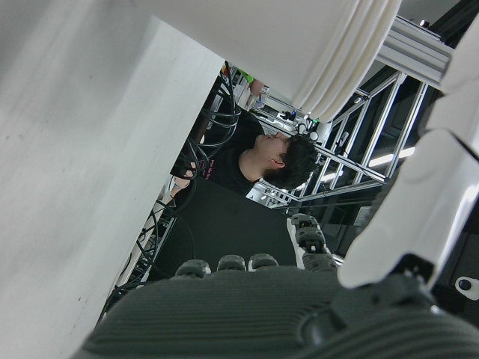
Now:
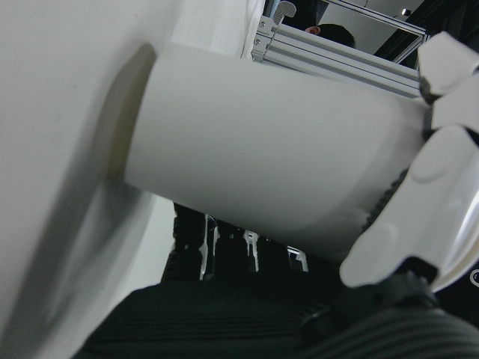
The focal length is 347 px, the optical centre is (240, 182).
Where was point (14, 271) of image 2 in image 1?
out of view
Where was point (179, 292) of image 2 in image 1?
on the gripper
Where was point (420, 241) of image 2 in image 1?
moved
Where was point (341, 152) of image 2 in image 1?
out of view
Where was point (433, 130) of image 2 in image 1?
on the gripper
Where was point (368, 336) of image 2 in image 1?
on the gripper
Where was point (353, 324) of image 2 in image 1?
on the gripper
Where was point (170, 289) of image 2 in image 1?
on the gripper
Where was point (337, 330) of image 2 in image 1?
on the gripper
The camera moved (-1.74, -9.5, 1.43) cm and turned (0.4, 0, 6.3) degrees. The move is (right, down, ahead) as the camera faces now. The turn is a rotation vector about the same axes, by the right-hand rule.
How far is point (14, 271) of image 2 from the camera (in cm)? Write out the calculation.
Same point in image 1: out of view, so can't triangulate
Estimated depth ≈ 8.4 cm
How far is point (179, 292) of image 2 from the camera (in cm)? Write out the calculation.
Same point in image 1: it moves with the camera, so can't triangulate
Estimated depth ≈ 8.9 cm
